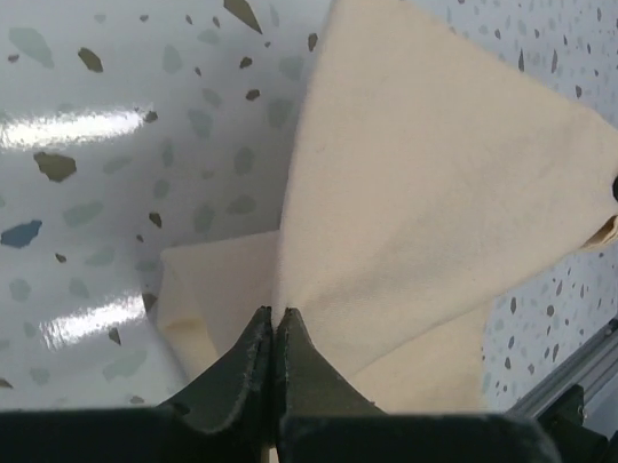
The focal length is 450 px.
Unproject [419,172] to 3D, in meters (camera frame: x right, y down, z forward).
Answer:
(0.046, -0.025, 0.189)

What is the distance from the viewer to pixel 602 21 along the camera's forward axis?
0.588 m

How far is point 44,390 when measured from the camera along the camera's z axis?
0.233m

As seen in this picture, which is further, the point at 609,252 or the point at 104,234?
the point at 609,252

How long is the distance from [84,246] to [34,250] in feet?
0.076

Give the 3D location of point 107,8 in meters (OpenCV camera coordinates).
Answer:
(-0.106, -0.117, 0.233)

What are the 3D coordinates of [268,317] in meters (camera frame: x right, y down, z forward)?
(-0.012, 0.025, 0.129)

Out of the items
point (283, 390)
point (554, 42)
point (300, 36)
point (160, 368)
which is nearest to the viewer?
point (283, 390)

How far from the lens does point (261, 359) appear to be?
97 mm

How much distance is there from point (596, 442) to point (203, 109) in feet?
1.996

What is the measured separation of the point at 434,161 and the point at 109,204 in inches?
6.78

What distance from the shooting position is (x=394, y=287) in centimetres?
18.0

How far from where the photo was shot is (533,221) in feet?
0.780

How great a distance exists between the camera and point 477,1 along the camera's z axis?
1.387 ft

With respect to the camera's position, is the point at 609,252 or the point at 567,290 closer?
the point at 567,290

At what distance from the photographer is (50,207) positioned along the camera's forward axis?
227 mm

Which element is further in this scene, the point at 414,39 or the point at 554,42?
the point at 554,42

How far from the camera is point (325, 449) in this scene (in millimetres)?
31

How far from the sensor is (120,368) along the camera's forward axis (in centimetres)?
25.6

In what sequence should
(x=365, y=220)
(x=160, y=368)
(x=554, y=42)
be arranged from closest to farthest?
1. (x=365, y=220)
2. (x=160, y=368)
3. (x=554, y=42)

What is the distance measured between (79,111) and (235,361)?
0.193 meters

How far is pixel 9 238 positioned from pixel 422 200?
19.9 centimetres

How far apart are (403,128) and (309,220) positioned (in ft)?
0.203
